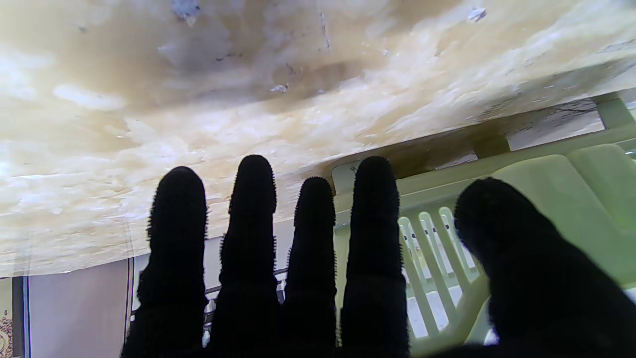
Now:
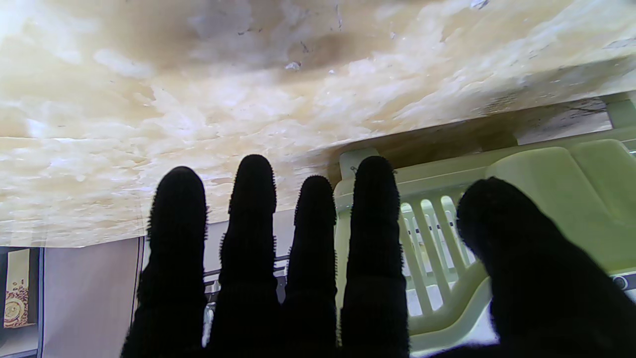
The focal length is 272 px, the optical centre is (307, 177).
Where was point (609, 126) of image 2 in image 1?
[600, 125]
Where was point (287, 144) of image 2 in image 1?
[277, 163]
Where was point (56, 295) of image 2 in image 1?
[43, 324]
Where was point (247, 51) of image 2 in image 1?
[228, 77]
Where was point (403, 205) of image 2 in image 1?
[401, 215]
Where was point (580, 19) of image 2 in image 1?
[578, 26]
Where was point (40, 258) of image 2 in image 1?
[24, 287]
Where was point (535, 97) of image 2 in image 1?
[529, 102]
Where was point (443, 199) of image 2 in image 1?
[441, 210]
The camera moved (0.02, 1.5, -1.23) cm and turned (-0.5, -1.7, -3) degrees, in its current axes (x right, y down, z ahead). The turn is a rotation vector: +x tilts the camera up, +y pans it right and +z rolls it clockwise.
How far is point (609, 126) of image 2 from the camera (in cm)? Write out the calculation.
Match in image 1: (600, 125)
Lens distortion: too large to triangulate
Depth by eye ≈ 40.3 cm
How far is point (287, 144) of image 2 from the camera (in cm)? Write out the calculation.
Match in image 1: (277, 163)
Lens distortion: small
Without the rotation = (277, 163) rotated by (0.5, 1.7, 3) degrees = (286, 159)
Shift in y = 159 - 144 = 15 px
Pixels from centre = 159 - 177 = -18 px
Depth = (focal length · move down - pixels from centre · move ahead) / shift = (272 · 1.5 - (-18) · (-1.23)) / 15 = (408 - 22.14) / 15 = 385.86 / 15 = 25.7 cm
